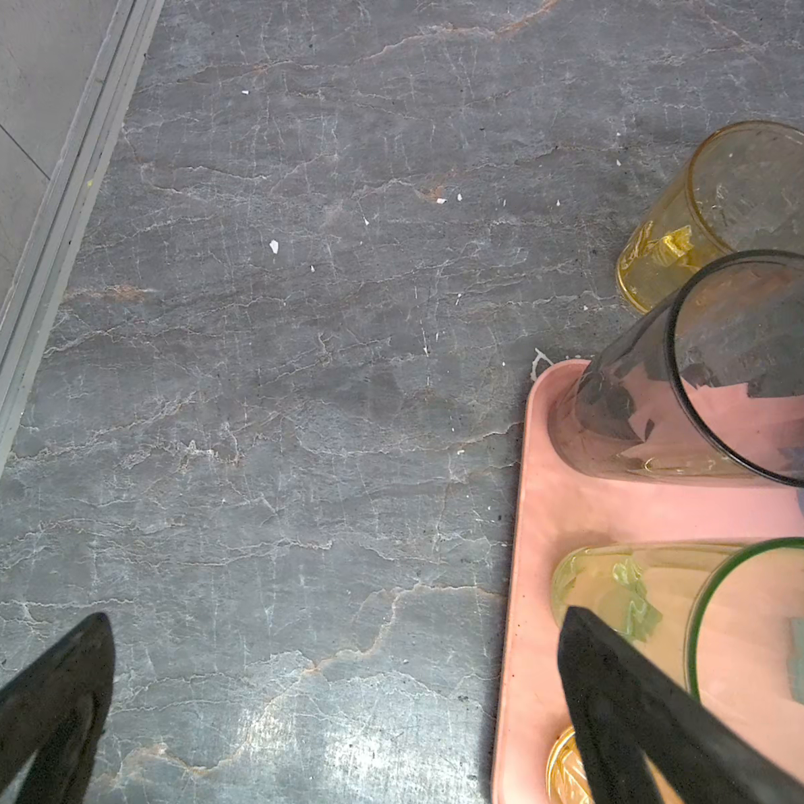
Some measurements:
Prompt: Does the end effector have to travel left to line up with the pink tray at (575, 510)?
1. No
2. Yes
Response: 1.

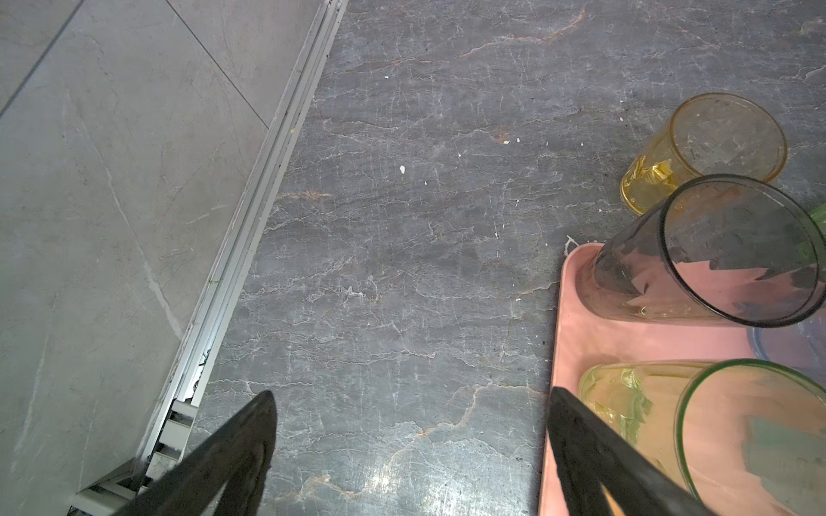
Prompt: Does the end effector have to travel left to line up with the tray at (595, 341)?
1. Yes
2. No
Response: 2.

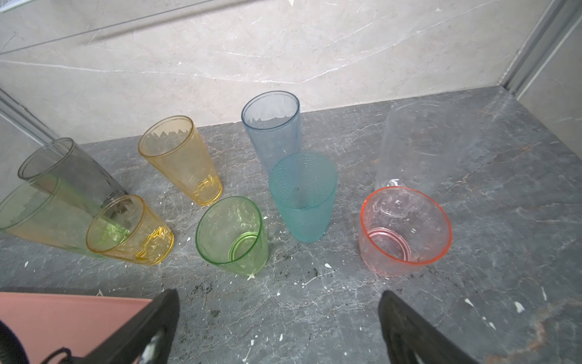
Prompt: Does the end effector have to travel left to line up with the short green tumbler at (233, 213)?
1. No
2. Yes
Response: 2.

